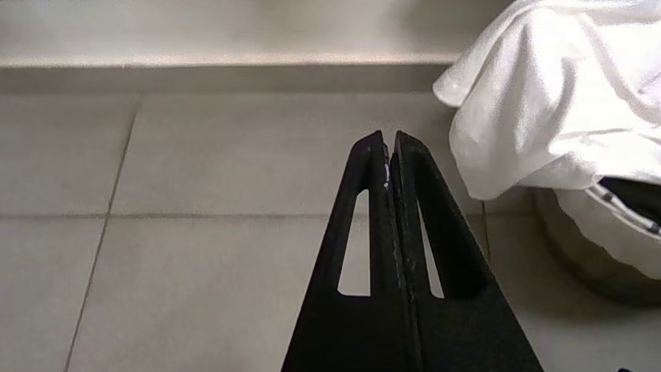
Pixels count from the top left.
Input: Camera-to-laundry basket at (658,248) range, in m? Number only.
Output: 0.429
Input: Which has the larger distance to the camera, the spot at pixel (292,25) or the spot at pixel (555,27)?
Output: spot at pixel (292,25)
Input: Estimate the true distance between the spot at pixel (555,27) and the laundry basket at (658,248). Report lengths in m. Number only.
Output: 0.215
